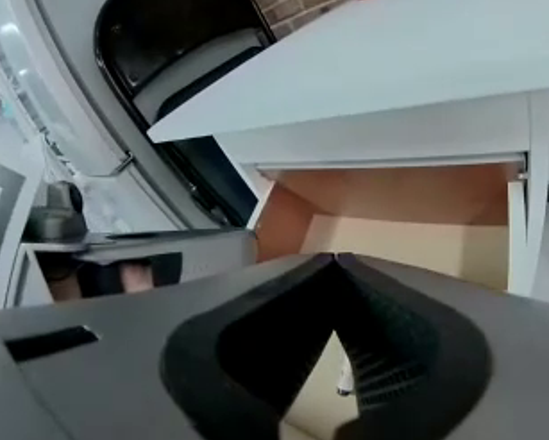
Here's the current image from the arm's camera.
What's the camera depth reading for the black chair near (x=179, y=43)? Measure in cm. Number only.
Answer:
48
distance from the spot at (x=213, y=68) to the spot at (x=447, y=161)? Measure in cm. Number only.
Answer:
58
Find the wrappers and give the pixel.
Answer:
can't see any wrappers
